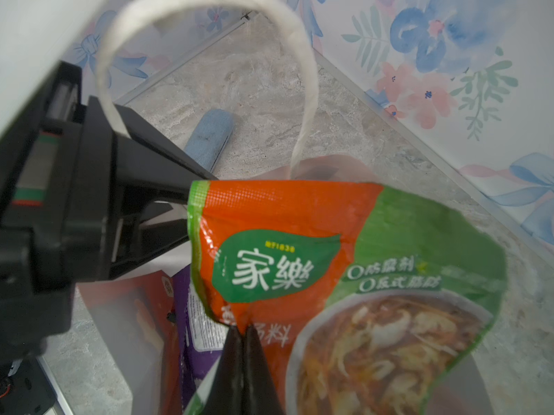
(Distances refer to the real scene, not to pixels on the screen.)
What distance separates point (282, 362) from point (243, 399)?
0.114 ft

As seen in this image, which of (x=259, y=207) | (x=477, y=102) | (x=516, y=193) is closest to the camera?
(x=259, y=207)

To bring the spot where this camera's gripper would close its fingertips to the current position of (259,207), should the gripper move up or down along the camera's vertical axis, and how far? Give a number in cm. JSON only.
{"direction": "up", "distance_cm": 5.1}

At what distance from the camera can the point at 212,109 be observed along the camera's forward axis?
42.9cm

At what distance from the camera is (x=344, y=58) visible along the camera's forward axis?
52.8 centimetres

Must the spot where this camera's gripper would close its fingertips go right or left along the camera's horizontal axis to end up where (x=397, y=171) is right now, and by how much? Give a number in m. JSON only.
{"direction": "right", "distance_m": 0.238}

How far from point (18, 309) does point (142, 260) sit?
5.8 centimetres

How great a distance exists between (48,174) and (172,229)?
0.071 m

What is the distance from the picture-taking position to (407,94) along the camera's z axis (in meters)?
0.490

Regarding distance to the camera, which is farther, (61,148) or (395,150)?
(395,150)

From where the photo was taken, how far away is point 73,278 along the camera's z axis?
0.059 metres

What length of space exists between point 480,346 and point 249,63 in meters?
0.630

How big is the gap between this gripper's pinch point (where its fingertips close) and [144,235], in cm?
7.0

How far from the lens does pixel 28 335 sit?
0.062 metres

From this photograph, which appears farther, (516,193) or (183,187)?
(516,193)

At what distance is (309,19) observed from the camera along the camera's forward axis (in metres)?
0.528

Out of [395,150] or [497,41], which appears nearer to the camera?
[497,41]

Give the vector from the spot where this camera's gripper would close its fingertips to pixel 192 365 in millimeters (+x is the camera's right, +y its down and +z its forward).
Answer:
(-48, 58, 70)

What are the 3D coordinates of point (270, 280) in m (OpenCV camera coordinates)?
(-0.003, 0.025, 0.084)

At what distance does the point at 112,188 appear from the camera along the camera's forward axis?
7.2 cm

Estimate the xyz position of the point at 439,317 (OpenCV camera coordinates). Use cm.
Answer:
(6.4, 4.2, 10.5)

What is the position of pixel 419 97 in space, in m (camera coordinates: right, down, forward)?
(0.261, -0.193, 0.481)

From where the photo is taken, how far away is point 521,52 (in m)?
0.365

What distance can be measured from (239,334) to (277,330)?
0.62 inches

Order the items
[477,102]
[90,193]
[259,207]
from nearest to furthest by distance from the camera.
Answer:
1. [90,193]
2. [259,207]
3. [477,102]

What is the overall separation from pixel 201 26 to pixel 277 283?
64.9 cm

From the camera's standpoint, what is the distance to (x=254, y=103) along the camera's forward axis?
47.9cm
